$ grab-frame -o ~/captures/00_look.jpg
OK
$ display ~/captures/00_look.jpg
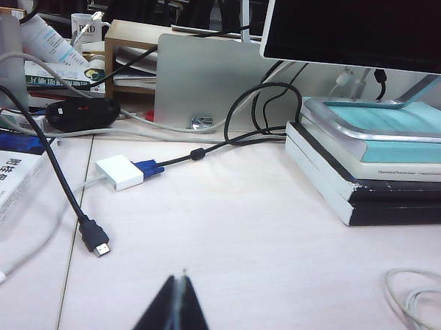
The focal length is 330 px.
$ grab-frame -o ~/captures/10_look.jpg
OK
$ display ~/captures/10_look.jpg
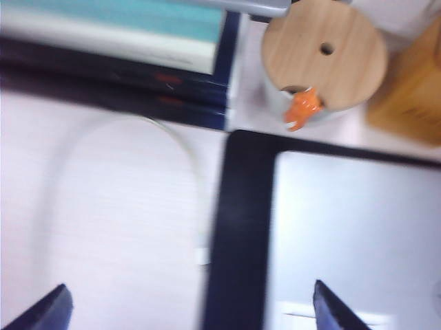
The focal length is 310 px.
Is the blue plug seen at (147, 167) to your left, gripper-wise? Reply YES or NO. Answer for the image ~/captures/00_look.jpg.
YES
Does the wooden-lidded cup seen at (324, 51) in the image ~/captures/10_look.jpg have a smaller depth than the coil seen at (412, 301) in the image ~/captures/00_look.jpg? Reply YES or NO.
YES
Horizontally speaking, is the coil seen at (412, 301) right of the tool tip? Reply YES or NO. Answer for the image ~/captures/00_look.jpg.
YES
